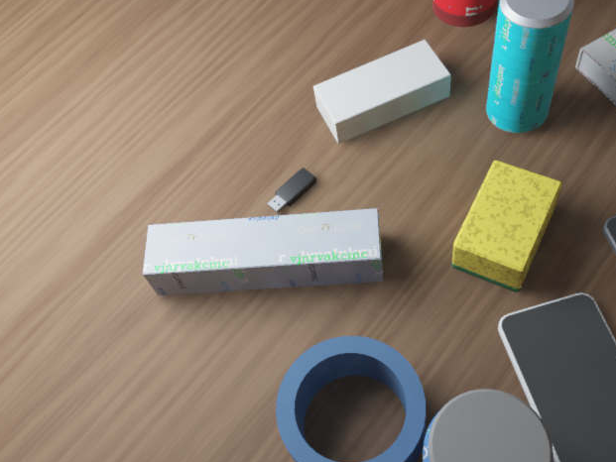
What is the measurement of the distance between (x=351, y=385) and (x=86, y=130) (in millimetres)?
363

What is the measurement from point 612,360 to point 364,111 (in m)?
0.28

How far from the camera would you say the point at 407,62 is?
2.185 ft

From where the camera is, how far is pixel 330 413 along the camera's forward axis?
0.55 m

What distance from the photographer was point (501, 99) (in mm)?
619

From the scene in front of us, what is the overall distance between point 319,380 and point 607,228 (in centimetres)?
25.7

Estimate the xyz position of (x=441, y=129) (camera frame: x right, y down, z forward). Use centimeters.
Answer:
(12.0, -9.1, 66.3)

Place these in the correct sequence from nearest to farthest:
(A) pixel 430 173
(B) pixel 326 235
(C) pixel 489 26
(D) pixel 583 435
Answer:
1. (D) pixel 583 435
2. (B) pixel 326 235
3. (A) pixel 430 173
4. (C) pixel 489 26

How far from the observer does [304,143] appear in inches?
26.57

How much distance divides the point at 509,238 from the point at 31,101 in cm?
48.8

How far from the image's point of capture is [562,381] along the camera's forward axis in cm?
53.0

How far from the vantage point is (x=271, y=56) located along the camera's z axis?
2.405 feet

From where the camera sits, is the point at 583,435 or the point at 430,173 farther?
the point at 430,173

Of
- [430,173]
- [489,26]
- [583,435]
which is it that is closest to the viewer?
[583,435]

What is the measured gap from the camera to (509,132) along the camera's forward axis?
647 millimetres

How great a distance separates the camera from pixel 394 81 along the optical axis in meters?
0.66

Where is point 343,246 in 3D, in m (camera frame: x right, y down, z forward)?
(0.027, 0.012, 0.570)

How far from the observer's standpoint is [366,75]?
665 mm

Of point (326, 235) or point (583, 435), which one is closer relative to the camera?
point (583, 435)

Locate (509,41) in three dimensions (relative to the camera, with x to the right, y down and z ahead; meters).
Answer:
(0.152, -0.143, 0.561)

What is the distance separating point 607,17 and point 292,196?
34.9 cm

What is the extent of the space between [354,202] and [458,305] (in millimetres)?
128
